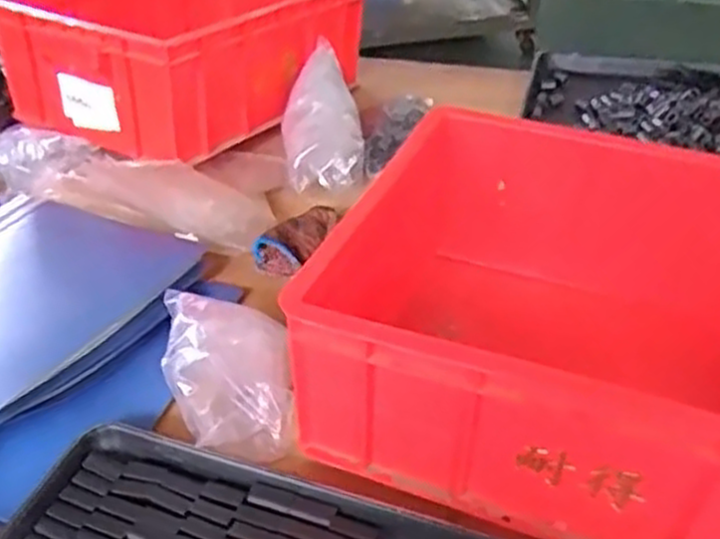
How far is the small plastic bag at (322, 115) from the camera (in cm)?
89.5
